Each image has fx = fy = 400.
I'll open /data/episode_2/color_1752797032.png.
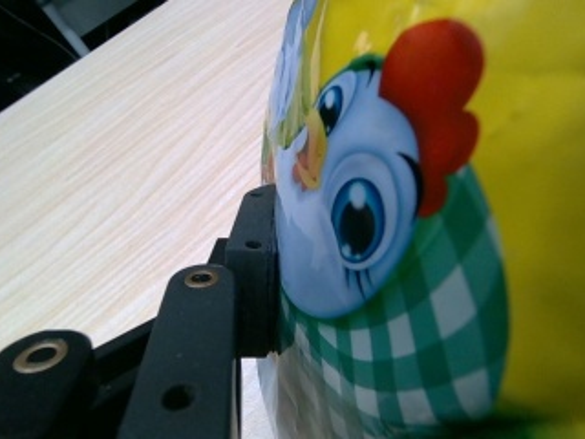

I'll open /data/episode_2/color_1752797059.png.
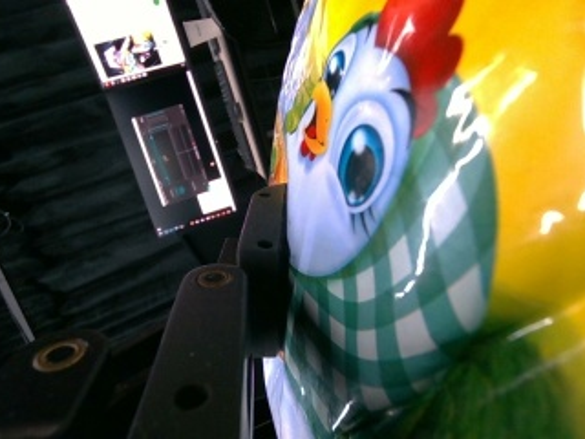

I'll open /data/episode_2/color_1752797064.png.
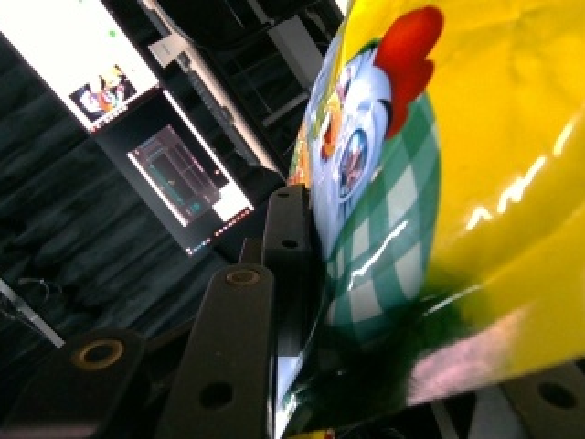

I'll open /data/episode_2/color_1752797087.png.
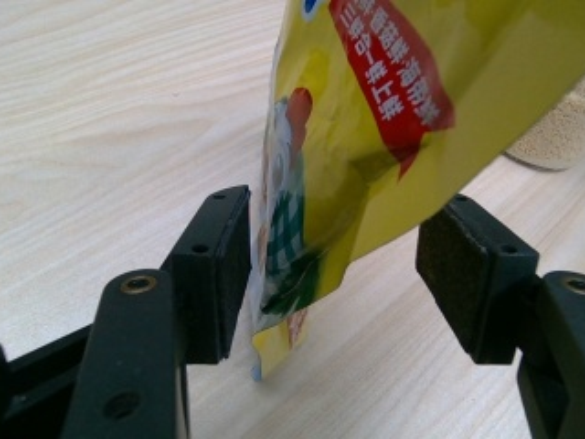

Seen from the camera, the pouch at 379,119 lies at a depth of 6.3 cm.
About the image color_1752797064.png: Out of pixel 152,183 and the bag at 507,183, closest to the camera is the bag at 507,183.
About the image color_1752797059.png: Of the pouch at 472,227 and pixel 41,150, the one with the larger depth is pixel 41,150.
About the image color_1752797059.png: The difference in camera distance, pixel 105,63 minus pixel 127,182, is -58.2 cm.
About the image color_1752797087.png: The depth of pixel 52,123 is 19.7 cm.
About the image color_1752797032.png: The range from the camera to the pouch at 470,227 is 5.1 cm.
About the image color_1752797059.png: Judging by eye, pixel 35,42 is 198.1 cm from the camera.
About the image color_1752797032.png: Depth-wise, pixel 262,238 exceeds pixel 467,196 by 4.4 cm.
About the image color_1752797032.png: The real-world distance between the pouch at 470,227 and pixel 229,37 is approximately 36.3 cm.
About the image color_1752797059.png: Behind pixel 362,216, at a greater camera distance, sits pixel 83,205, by 210.2 cm.
